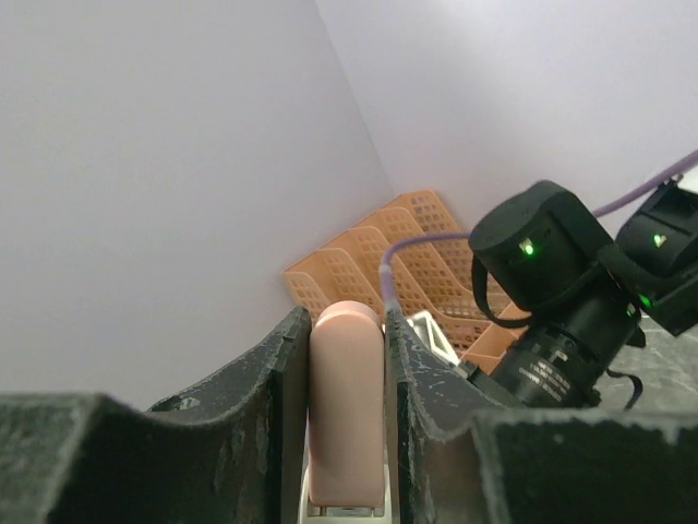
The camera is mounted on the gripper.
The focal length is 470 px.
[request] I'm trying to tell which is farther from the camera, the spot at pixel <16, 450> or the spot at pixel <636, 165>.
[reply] The spot at pixel <636, 165>.
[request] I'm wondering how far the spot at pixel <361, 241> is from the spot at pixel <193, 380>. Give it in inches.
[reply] Close to 14.5 in.
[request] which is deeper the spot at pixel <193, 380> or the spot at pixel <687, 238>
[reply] The spot at pixel <193, 380> is further away.
